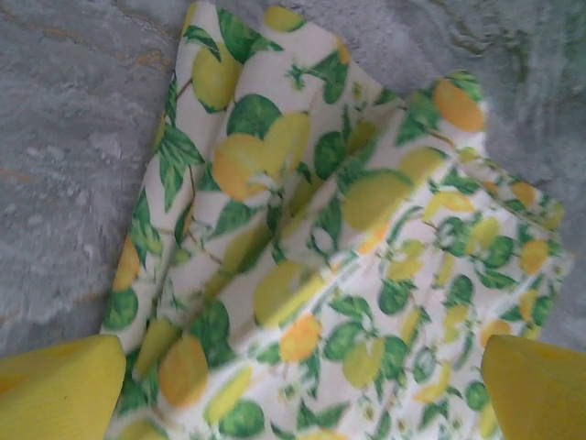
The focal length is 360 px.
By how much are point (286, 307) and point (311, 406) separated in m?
0.068

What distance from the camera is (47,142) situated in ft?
0.384

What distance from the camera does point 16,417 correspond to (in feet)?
0.198

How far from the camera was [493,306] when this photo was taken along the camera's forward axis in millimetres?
209

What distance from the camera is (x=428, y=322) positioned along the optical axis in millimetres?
188

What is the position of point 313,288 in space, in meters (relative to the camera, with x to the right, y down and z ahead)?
(0.005, 0.022, 0.119)

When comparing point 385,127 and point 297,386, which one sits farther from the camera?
point 297,386

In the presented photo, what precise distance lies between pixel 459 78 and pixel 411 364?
0.451ft

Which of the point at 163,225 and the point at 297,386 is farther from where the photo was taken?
the point at 297,386

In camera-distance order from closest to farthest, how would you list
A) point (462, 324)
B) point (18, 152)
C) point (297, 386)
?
1. point (18, 152)
2. point (297, 386)
3. point (462, 324)

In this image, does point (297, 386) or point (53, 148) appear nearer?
point (53, 148)

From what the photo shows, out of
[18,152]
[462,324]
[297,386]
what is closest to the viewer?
[18,152]

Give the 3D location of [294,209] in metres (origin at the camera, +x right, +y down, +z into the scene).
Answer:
(-0.001, -0.005, 0.149)

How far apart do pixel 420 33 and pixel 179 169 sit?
134mm

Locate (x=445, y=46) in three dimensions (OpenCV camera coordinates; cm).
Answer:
(7.6, -9.0, 18.4)

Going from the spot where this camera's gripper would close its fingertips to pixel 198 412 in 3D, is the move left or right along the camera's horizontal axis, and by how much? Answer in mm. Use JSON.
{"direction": "left", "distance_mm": 36}

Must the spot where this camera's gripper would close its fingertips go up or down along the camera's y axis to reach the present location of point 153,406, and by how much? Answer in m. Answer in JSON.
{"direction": "down", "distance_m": 0.029}

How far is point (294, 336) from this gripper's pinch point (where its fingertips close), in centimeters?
5.8

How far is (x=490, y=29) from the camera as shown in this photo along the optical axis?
195 mm

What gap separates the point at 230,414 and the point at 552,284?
219mm

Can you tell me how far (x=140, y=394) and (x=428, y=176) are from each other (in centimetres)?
12.5

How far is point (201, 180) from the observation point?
129 millimetres

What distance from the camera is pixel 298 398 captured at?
156 mm

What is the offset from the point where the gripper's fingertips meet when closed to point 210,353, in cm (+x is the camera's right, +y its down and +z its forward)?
(-3.1, 1.0, 2.9)

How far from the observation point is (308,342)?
154 millimetres

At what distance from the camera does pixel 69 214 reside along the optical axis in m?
0.124

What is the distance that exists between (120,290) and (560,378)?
12.8cm
